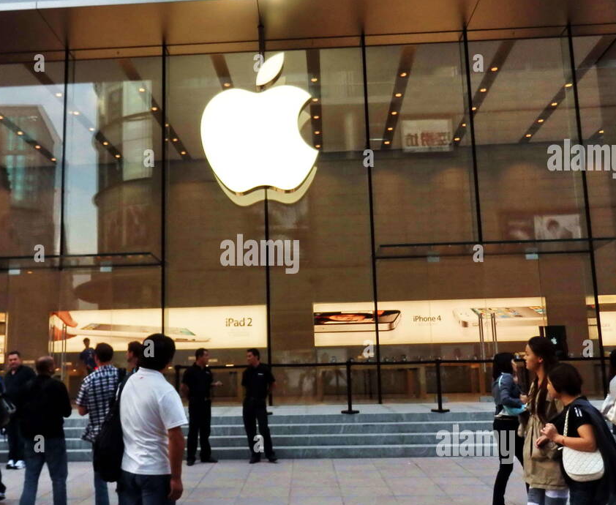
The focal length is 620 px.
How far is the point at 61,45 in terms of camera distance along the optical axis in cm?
1462

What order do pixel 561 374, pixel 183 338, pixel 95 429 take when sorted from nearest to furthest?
1. pixel 561 374
2. pixel 95 429
3. pixel 183 338

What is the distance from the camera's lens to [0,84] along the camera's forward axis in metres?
15.3

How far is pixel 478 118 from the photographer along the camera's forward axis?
15.7m

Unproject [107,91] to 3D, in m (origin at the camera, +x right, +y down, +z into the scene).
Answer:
(-4.99, -3.99, 15.30)

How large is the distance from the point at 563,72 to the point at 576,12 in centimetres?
148

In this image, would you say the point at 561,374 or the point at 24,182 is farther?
the point at 24,182

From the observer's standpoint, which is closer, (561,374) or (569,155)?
(561,374)

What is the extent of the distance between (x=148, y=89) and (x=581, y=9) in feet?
32.9

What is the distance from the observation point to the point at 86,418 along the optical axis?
10729mm

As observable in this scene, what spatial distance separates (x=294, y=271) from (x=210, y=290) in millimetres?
2131

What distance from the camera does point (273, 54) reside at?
49.8 feet

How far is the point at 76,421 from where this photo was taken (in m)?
10.8

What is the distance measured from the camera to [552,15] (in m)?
14.7

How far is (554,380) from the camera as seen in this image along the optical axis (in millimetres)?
3973

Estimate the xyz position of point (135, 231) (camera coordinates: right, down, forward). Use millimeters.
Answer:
(-4151, -499, 14712)

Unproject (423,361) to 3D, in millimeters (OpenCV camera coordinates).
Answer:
(2799, 2653, 15207)

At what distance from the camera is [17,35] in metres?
13.9

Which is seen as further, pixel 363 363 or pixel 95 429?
pixel 363 363

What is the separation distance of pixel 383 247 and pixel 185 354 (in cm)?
540

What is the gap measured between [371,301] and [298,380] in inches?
106

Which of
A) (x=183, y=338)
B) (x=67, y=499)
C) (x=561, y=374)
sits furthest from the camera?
(x=183, y=338)

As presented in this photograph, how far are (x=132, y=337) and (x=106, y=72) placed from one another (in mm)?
6545
